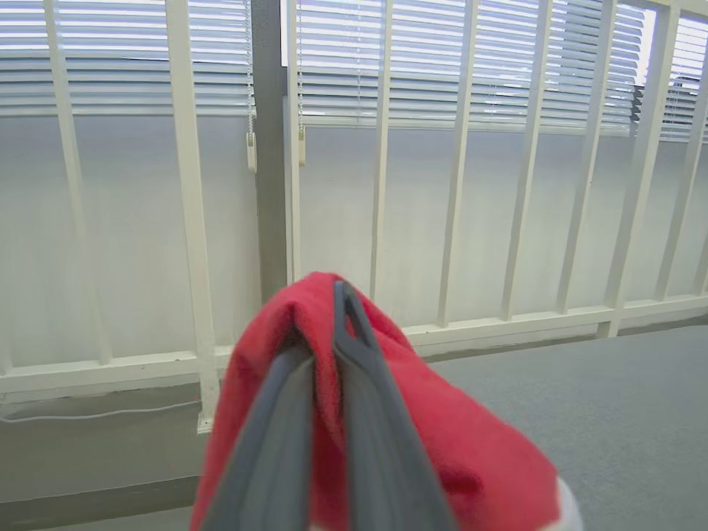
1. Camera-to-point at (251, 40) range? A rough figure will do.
741 mm
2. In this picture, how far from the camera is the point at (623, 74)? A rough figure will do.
983 mm
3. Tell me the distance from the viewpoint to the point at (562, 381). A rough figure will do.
486 mm
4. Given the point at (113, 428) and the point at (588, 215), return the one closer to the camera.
the point at (113, 428)
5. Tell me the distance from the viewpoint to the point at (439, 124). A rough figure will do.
874 mm
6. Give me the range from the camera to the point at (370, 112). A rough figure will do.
820 mm
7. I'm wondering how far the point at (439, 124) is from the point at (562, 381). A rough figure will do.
624 mm
